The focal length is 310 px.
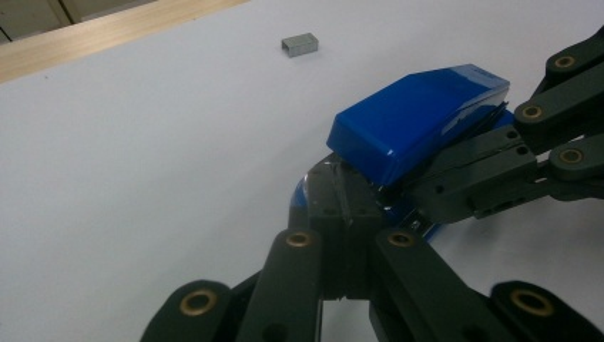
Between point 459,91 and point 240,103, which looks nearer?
point 459,91

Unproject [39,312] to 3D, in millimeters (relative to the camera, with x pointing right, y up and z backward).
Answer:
(-95, -51, -111)

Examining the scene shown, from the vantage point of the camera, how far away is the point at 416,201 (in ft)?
0.36

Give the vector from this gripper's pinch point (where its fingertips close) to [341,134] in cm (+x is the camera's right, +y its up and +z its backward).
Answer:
(0.2, 1.8, 2.3)

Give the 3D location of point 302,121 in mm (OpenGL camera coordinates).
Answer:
(0, 28, -178)

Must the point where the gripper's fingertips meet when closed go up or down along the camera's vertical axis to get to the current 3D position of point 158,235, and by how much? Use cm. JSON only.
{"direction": "down", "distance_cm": 2.0}

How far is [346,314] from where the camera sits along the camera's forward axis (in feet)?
0.38

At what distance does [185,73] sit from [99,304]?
5.67 inches

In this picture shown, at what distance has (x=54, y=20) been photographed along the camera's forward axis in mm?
1051

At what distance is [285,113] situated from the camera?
18.2cm

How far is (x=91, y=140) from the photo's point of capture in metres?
0.16

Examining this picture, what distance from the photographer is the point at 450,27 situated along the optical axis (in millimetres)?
254

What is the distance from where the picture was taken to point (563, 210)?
147mm

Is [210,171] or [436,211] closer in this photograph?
[436,211]

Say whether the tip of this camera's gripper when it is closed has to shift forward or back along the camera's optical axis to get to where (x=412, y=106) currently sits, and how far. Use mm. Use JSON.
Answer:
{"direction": "back", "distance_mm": 18}

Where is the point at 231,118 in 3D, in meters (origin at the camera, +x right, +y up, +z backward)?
(-0.041, 0.030, -0.178)

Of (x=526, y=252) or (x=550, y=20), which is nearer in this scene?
(x=526, y=252)

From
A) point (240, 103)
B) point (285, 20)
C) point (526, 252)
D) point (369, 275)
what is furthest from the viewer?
point (285, 20)

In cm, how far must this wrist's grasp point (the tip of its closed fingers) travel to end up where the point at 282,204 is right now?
3.6

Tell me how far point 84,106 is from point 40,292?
0.11m

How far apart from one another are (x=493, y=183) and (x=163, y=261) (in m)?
0.12

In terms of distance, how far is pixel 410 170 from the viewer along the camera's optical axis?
10.2 cm

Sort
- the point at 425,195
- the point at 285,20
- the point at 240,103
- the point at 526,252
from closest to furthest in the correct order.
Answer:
the point at 425,195 < the point at 526,252 < the point at 240,103 < the point at 285,20

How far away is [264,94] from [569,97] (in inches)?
5.73

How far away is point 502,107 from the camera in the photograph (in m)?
0.15
